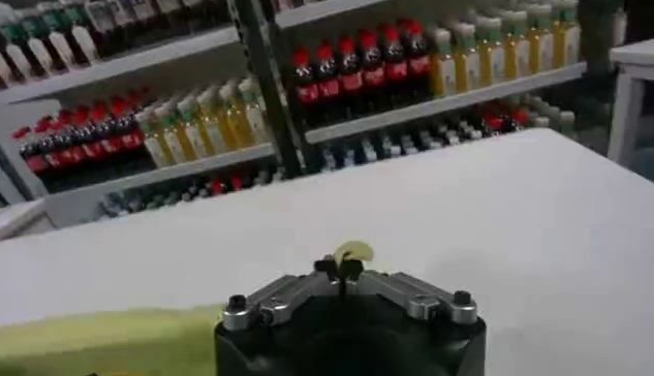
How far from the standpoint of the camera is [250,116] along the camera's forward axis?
3.651ft

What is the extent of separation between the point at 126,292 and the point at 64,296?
4.14 inches

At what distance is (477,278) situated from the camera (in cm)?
32.0

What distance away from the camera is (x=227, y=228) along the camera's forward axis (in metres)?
0.53

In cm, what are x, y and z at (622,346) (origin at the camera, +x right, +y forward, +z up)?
(20.7, 23.3, -11.1)

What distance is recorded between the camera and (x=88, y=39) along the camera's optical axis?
3.435 feet

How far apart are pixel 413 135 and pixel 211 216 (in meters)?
0.90

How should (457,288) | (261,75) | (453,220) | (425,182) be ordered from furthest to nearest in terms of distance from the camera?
(261,75) → (425,182) → (453,220) → (457,288)

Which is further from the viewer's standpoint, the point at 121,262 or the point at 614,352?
the point at 121,262

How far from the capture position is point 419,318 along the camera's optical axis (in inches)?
5.55

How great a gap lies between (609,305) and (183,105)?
1150 mm

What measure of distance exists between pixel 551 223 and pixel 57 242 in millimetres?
810

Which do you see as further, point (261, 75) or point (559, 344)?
point (261, 75)

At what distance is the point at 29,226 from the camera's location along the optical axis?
0.92 meters

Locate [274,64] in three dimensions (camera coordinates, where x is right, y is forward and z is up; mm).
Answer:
(-148, 970, 347)

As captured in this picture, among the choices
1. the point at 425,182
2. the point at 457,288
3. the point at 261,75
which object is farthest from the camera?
the point at 261,75

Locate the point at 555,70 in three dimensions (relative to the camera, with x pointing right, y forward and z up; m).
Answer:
(0.696, 1.031, 0.357)

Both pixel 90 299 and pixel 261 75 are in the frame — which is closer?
pixel 90 299

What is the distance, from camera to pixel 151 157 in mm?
1182

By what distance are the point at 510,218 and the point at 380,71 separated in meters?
0.78

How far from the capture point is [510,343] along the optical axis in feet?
0.83

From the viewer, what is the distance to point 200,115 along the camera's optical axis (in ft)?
3.74

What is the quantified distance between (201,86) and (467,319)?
1348 mm
